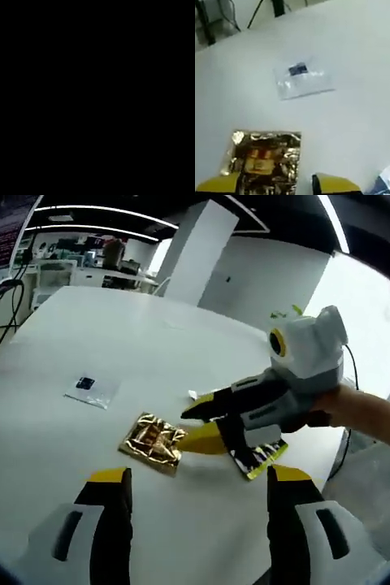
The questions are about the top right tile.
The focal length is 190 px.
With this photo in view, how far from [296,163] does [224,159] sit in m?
0.064

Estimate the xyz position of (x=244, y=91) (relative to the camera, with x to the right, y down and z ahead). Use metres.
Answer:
(-0.057, -0.008, 0.216)

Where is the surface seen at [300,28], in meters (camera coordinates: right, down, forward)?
(0.017, -0.128, 0.330)

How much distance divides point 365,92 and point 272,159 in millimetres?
121

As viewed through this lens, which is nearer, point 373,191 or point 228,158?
point 373,191

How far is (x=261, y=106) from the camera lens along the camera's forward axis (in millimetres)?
195

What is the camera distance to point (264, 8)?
6.002 ft

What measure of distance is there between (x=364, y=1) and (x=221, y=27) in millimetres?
1811

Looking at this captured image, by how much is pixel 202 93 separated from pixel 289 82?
0.113 metres

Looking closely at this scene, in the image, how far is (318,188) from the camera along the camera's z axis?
82mm

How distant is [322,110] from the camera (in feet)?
0.602

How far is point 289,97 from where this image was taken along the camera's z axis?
20.0 cm

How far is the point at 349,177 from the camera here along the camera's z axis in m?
0.131

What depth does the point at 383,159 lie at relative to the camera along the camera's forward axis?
0.449 ft

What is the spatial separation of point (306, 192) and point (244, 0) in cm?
193.4

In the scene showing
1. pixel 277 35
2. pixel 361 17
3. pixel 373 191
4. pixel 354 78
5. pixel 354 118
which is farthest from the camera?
pixel 361 17

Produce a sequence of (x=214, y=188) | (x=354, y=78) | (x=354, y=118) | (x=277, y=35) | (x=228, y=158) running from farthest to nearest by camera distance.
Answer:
(x=277, y=35) > (x=354, y=78) > (x=354, y=118) > (x=228, y=158) > (x=214, y=188)

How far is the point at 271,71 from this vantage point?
9.43 inches

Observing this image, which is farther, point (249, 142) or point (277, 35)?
point (277, 35)

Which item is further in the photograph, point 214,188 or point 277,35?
point 277,35

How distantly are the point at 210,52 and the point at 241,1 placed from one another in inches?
65.50

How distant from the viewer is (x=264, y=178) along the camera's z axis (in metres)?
0.137

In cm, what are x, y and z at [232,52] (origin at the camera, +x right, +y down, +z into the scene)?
(-9.9, -7.5, 29.1)
